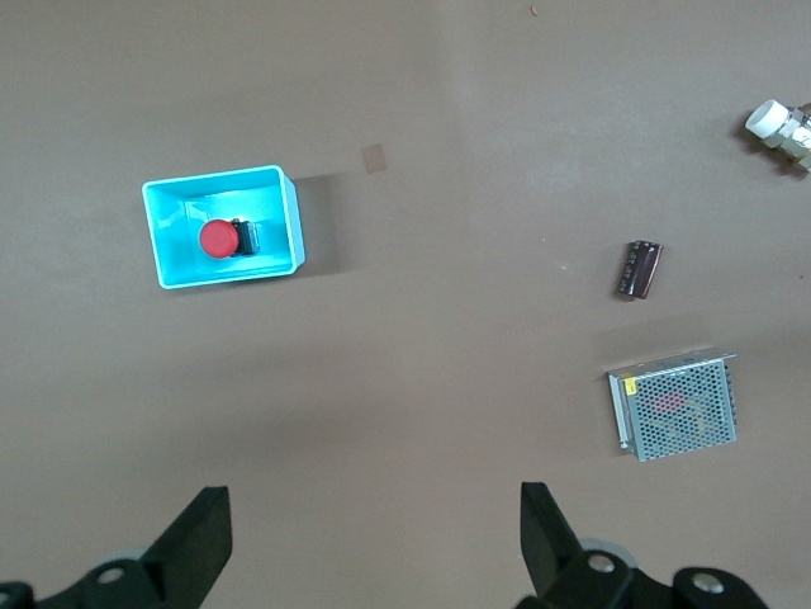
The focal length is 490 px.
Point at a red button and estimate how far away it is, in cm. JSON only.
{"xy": [218, 235], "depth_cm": 48.4}
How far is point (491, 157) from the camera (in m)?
0.542
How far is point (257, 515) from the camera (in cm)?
60.4
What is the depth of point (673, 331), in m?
0.562
